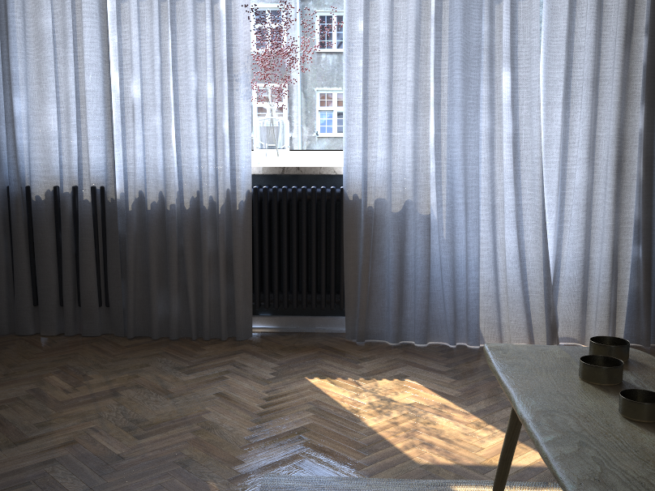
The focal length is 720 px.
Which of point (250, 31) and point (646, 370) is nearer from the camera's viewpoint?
point (646, 370)

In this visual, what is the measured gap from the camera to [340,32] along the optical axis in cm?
366

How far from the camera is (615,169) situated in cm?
331

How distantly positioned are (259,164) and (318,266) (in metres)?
0.59

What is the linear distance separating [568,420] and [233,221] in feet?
8.16

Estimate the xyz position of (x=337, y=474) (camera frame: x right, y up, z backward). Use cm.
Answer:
(3, -66, -207)

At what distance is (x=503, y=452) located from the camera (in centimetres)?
140

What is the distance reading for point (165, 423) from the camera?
8.02 feet

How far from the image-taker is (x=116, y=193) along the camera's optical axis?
11.1ft

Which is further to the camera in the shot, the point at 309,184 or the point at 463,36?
the point at 309,184

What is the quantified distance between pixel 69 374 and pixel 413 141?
1.82 meters

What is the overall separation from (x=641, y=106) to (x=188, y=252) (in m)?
2.18

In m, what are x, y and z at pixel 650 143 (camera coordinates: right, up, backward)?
(1.45, 0.45, -3.25)

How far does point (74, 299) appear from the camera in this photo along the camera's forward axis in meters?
3.54

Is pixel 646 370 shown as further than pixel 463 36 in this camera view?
No

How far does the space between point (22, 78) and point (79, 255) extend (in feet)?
2.89

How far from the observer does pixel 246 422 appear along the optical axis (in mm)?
2455

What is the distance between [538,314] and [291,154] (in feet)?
4.80

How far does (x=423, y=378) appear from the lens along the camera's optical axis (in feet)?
9.59

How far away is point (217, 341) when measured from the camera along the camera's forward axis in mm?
3462

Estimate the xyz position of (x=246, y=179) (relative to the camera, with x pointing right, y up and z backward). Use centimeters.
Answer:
(-38, 31, -340)
